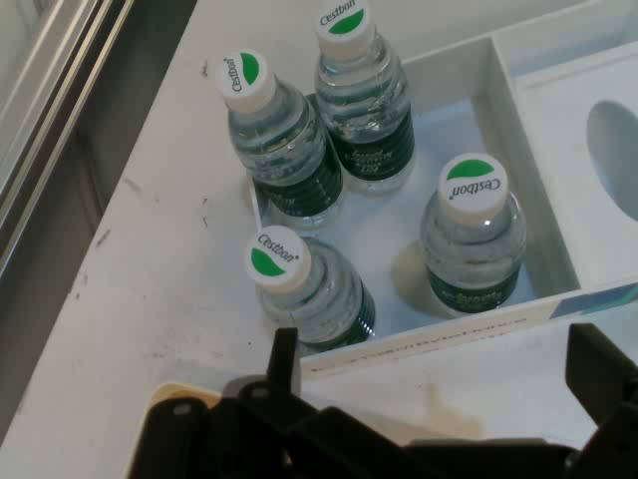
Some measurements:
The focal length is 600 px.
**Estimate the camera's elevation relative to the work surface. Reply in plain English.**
The lens's height over the work surface is 465 mm.

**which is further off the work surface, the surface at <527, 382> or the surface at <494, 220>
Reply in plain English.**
Of the surface at <527, 382> and the surface at <494, 220>, the surface at <494, 220> is higher.

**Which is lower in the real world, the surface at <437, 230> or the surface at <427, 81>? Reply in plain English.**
Of the surface at <437, 230> and the surface at <427, 81>, the surface at <427, 81> is lower.

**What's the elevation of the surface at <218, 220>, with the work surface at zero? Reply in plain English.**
The surface at <218, 220> is 0 mm above the work surface.

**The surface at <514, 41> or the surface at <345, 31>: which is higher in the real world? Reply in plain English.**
The one that's higher is the surface at <345, 31>.

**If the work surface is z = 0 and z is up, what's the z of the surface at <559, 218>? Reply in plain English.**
Measured up from the work surface, the surface at <559, 218> is at 75 mm.

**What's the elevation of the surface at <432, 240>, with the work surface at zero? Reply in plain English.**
Relative to the work surface, the height of the surface at <432, 240> is 148 mm.

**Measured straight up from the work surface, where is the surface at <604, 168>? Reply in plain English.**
Measured up from the work surface, the surface at <604, 168> is at 42 mm.

